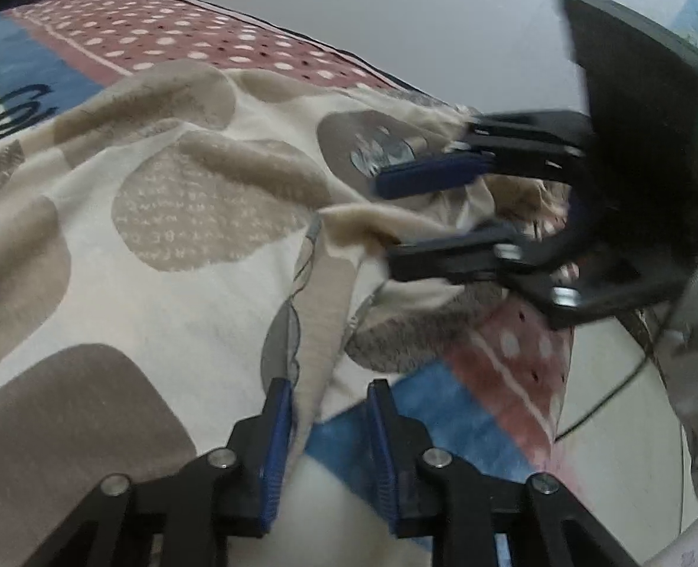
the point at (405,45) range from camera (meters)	1.364
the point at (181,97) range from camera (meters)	0.186
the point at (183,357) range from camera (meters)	0.115
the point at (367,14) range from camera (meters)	1.338
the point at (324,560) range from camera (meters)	0.099
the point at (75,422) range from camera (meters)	0.086
